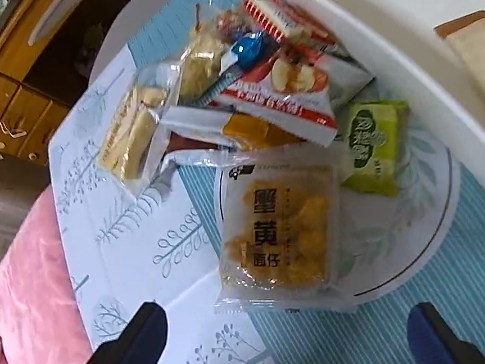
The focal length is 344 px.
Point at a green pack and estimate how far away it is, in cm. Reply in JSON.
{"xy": [372, 145], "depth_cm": 23.7}
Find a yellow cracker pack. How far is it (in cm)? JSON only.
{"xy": [279, 234], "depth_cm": 22.5}
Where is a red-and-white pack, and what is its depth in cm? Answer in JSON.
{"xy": [285, 94], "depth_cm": 21.9}
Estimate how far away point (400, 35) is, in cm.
26.0
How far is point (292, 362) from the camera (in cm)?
24.8
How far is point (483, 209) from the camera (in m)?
0.21
